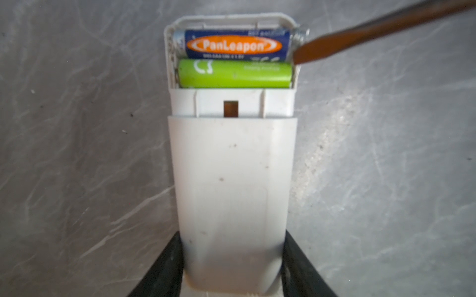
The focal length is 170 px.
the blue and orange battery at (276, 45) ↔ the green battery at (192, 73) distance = 0.033m.
